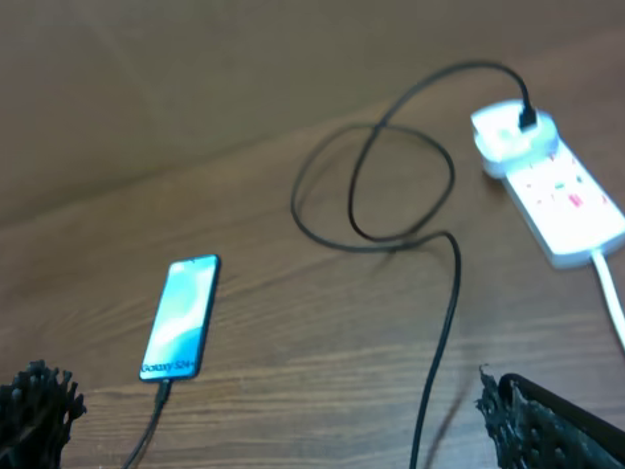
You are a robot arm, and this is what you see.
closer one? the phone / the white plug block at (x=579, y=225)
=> The white plug block sits closer.
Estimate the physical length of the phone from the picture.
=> About 15.5 cm.
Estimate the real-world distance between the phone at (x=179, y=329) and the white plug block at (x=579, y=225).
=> Around 40.8 cm.
